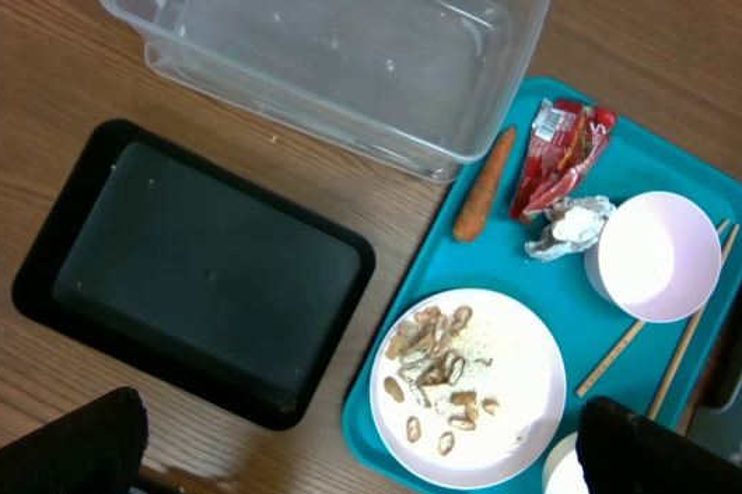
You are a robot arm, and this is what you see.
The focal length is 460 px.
lateral/vertical alignment correction for the plate located at (497, 449)
Report lengths in cm. Digits only. Positive means right and up. 12.9, -29.1
Operator check: the red wrapper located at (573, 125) left or right of TCP? right
What's the camera depth reading for the plate located at (497, 449), in cm? Digits only. 43.7
